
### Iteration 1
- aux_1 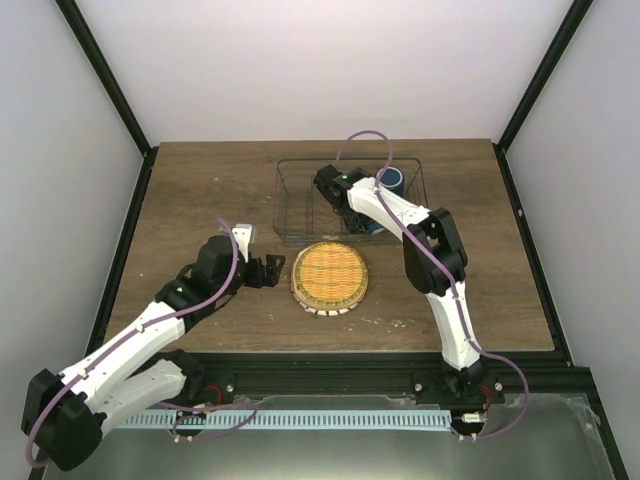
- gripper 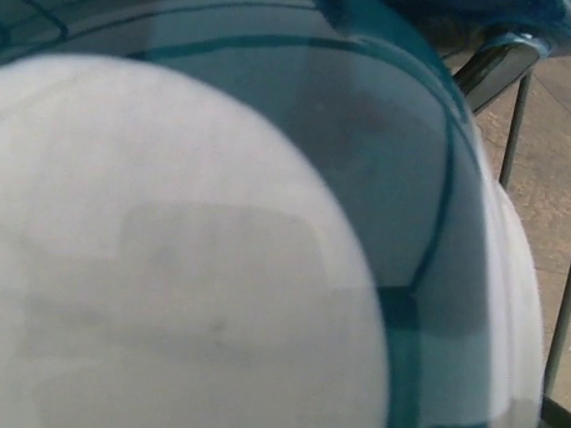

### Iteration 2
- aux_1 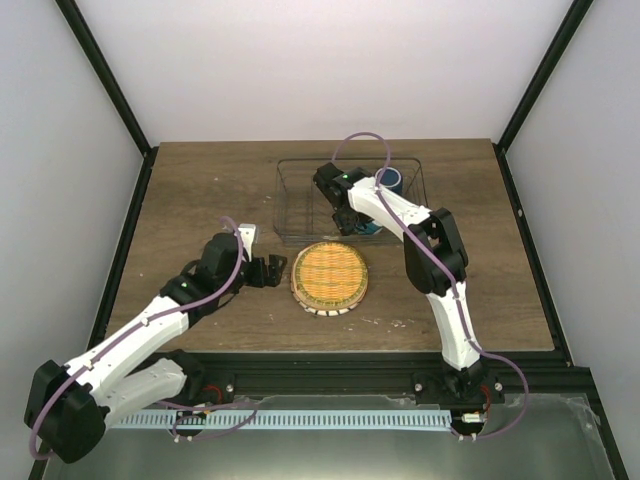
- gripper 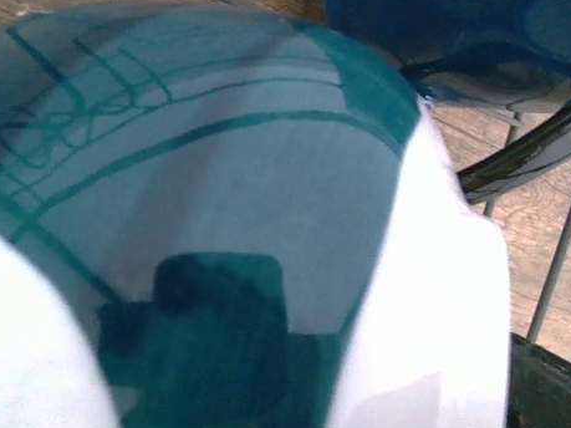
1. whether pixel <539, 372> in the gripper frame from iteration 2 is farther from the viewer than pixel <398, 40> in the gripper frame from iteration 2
No.
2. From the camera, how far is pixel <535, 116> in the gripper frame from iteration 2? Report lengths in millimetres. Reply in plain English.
Maybe 244 mm.
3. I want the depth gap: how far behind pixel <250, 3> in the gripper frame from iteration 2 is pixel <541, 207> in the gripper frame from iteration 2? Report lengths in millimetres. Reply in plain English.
Pixel <541, 207> in the gripper frame from iteration 2 is 121 mm farther back.
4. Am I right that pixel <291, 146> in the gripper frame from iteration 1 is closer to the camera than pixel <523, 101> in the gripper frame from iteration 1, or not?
Yes.
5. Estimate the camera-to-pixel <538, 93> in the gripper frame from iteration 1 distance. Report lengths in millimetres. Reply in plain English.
The depth is 287 mm.
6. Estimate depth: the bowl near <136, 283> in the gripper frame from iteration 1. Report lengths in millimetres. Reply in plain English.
Looks like 56 mm.
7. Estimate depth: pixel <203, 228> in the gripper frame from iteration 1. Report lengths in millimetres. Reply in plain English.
Estimated at 60 mm.
